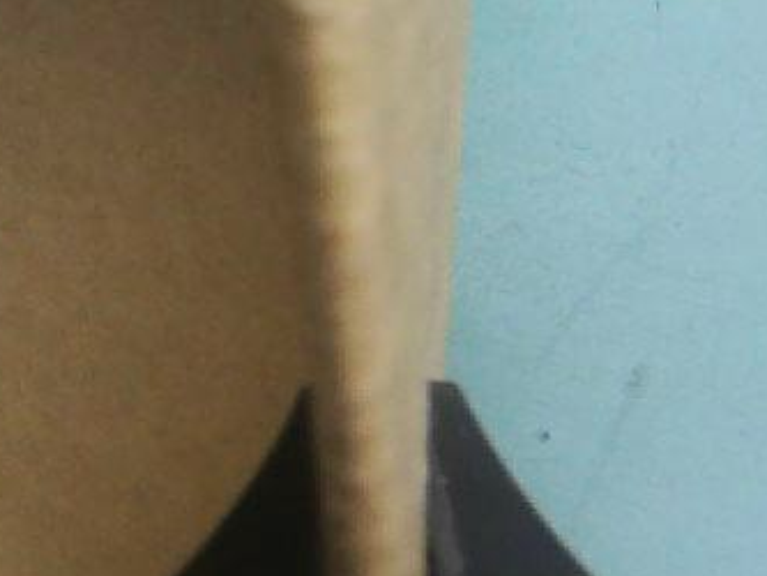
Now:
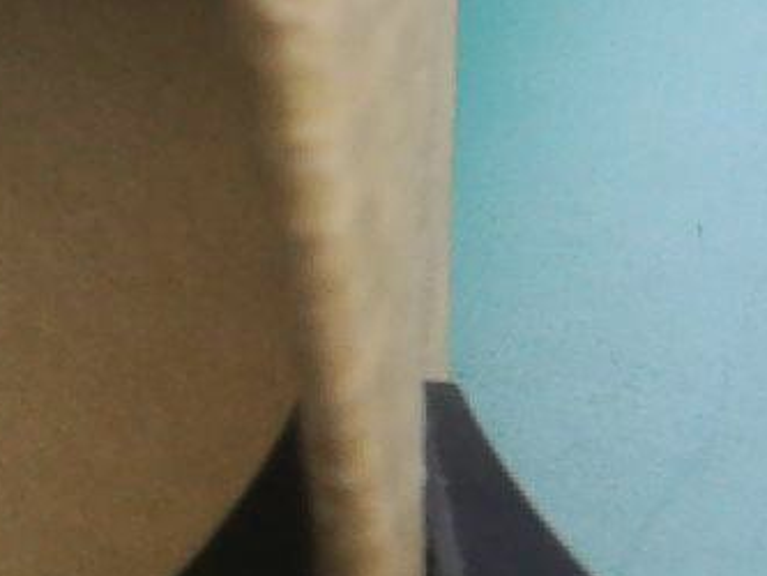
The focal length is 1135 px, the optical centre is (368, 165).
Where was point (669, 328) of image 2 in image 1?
[617, 109]
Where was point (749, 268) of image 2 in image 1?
[706, 50]
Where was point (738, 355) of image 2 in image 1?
[686, 139]
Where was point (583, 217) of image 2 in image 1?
out of view
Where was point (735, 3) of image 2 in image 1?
out of view
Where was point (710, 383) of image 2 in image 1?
[655, 167]
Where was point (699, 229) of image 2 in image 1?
[657, 7]
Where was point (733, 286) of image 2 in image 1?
[688, 68]
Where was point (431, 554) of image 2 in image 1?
on the gripper
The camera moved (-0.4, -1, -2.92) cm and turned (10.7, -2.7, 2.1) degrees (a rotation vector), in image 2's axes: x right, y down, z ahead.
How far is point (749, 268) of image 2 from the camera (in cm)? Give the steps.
Same point in image 1: (706, 50)
Lens distortion: small
Corrected for the turn = (706, 50) rotated by (-10.7, 2.7, -2.1) degrees = (764, 249)
Disparity in y = 249 - 268 = -19 px
Pixels from centre = 249 - 165 = 84 px
Depth = (focal length × move down - pixels from centre × move ahead) / disparity = (1135 × (-1) - 84 × (-2.92)) / (-19) = (-1135 - (-245.28)) / (-19) = -889.72 / (-19) = 46.8 cm
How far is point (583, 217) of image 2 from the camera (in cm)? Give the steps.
Same point in image 1: out of view, so can't triangulate
Depth ≈ 48.8 cm
